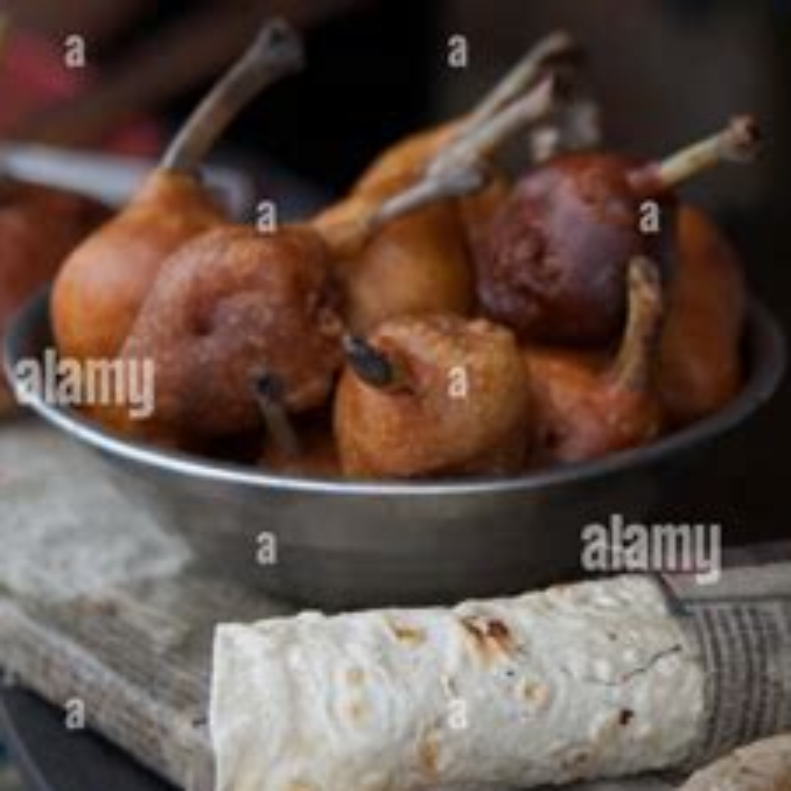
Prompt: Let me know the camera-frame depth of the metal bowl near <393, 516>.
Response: The metal bowl near <393, 516> sits about 97.6 cm away.

